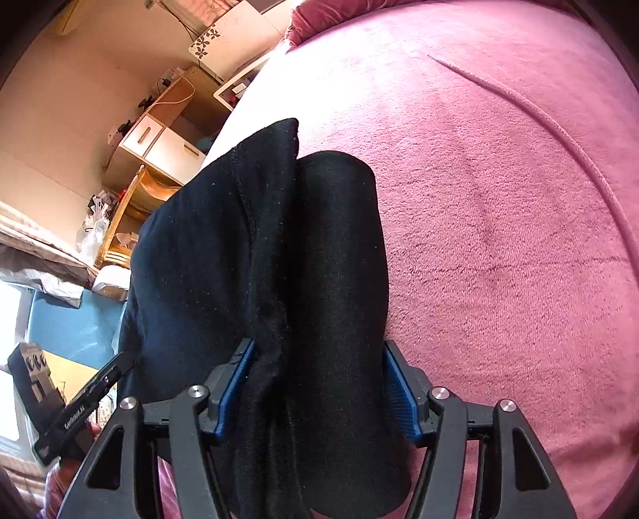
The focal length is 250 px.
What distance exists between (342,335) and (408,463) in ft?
0.245

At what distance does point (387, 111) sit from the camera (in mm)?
178

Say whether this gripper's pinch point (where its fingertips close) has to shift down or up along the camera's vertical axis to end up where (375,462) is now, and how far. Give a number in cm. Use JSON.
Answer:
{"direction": "down", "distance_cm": 4.2}

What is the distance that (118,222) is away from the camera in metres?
0.813

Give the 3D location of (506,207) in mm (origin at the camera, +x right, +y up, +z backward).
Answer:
(104, 39, -102)

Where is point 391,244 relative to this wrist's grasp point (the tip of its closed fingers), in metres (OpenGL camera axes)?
(0.041, 0.056, -0.008)

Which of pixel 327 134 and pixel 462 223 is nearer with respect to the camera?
pixel 462 223

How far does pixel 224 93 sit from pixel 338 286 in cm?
171.1

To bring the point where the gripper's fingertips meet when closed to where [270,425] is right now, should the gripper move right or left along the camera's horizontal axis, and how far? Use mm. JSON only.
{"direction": "left", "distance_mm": 23}

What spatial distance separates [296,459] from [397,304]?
9.3 centimetres

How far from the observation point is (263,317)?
0.113 meters

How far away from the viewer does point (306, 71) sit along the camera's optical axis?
1.107 ft

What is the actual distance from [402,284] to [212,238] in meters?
0.117

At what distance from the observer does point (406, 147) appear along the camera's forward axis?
0.502 feet

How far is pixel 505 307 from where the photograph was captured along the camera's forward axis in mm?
91

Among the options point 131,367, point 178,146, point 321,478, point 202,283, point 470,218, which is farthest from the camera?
point 178,146

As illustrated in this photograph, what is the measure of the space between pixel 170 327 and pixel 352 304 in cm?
14.6

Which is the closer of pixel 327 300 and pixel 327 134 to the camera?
pixel 327 300

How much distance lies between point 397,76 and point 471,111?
0.116 m

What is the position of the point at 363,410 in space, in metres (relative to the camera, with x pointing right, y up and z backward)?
(0.019, -0.056, -0.091)

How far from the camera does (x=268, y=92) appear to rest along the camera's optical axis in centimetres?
39.4

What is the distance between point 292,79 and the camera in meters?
0.351

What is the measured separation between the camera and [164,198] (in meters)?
1.072

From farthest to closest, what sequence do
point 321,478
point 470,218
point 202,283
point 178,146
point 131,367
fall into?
point 178,146 → point 131,367 → point 202,283 → point 470,218 → point 321,478

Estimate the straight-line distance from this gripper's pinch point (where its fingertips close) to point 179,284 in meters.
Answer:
0.110

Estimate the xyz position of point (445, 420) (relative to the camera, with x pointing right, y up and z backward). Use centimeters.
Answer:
(3.9, -4.4, -5.8)
